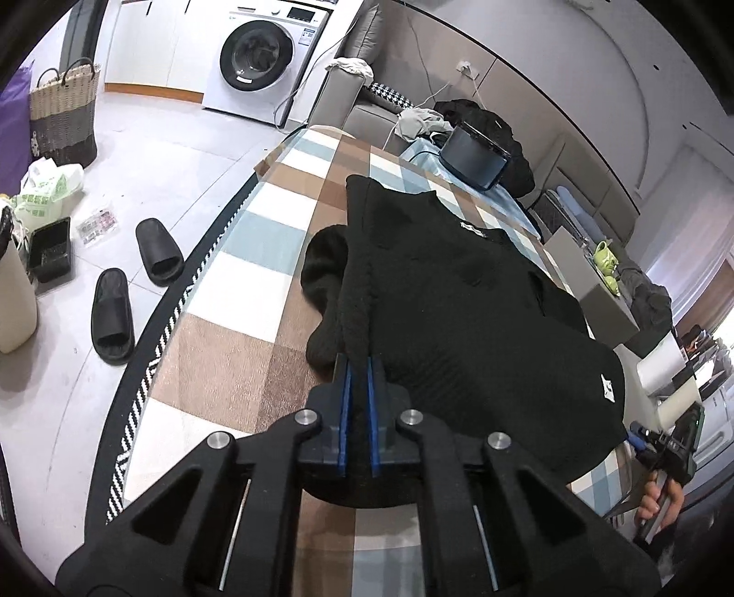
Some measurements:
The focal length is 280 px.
Which is closer to where the photo was taken from, the spot at pixel (392, 105) or the black appliance at (477, 159)?
Answer: The closer one is the black appliance at (477, 159).
From this vantage point, how far off is the checked tablecloth at (257, 257) (cm)?
Answer: That's 26.6 cm.
In terms of depth, which comes first from the camera: the spot at pixel (380, 445) or the spot at pixel (297, 114)?
Answer: The spot at pixel (380, 445), it seems.
Can you tell me whether the spot at pixel (432, 73) or the spot at pixel (178, 402) is closer to the camera?
Answer: The spot at pixel (178, 402) is closest.
Is the spot at pixel (332, 68) more than 60 cm from where the picture was taken? (yes/no)
Answer: yes
How far back from the lens is the spot at pixel (407, 434) (cm)?
Answer: I'd say 7.2 cm.
